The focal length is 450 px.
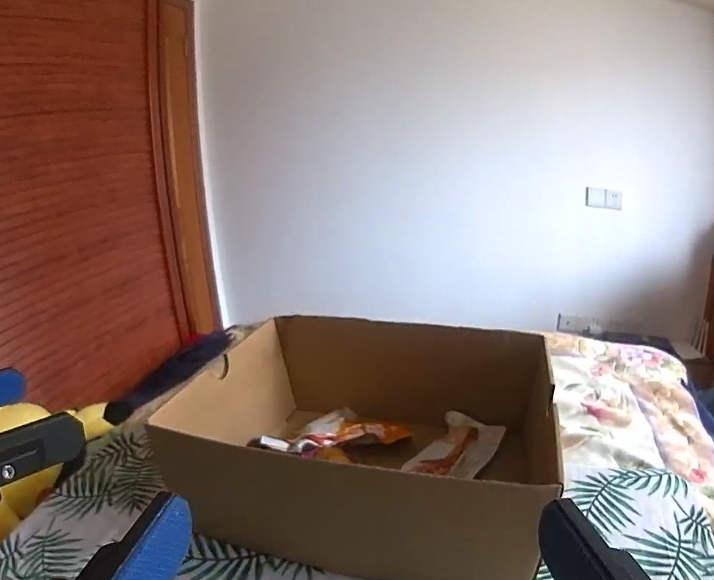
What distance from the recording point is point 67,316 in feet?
3.000

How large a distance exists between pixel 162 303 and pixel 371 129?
1.217 m

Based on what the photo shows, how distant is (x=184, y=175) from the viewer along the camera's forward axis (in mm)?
2091

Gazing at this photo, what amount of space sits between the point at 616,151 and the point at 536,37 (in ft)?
1.966

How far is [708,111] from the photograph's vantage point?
1450mm

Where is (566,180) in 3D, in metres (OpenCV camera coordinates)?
(0.893, -0.505, 1.776)

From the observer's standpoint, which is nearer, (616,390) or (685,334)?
(616,390)

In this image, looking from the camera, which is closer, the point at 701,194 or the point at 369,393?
the point at 369,393

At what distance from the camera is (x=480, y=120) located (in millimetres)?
1821

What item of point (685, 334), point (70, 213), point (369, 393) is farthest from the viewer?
point (685, 334)

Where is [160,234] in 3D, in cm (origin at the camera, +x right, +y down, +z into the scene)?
(-57.8, -18.1, 125.0)

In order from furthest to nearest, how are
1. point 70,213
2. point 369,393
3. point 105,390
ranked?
1. point 105,390
2. point 70,213
3. point 369,393

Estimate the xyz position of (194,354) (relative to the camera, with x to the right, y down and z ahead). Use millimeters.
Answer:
(-464, 171, 1220)

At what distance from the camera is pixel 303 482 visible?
0.881 feet

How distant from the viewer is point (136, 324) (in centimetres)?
115.6

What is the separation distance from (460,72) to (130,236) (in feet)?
4.824

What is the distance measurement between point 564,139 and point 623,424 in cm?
132.6

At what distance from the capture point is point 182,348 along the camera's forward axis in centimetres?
133.6

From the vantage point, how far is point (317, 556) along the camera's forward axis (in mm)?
294

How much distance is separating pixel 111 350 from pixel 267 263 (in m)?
1.307

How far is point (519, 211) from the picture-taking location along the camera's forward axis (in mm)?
1884

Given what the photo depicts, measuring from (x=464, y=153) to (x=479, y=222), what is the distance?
0.315 m

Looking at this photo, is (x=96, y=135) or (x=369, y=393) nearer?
(x=369, y=393)
